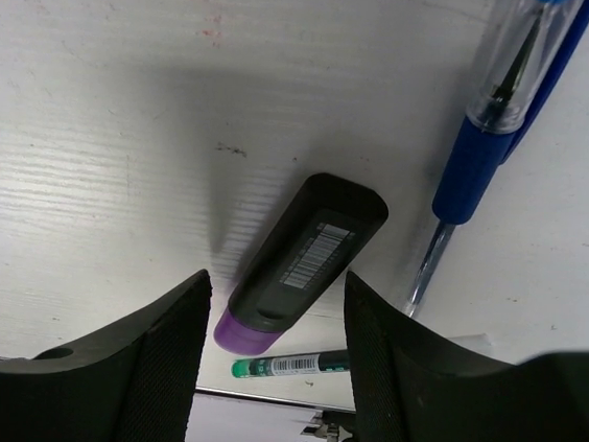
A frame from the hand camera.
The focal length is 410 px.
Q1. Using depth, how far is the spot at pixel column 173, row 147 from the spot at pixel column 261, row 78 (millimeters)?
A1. 33 mm

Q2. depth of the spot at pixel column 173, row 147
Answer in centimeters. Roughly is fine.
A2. 11 cm

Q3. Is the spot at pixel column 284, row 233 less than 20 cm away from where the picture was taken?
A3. yes

